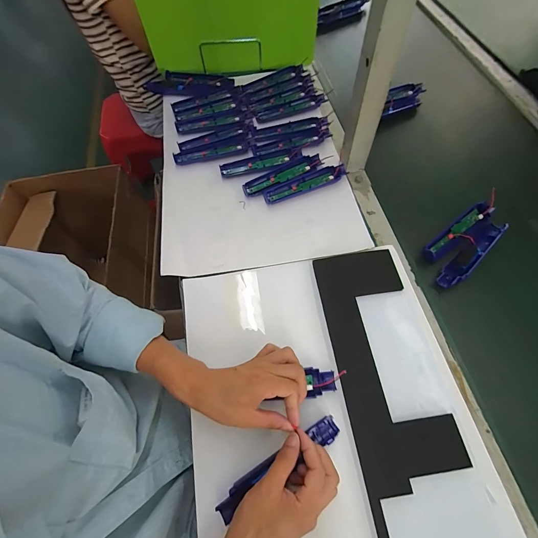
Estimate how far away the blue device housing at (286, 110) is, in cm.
67.7
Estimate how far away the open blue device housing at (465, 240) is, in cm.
51.1
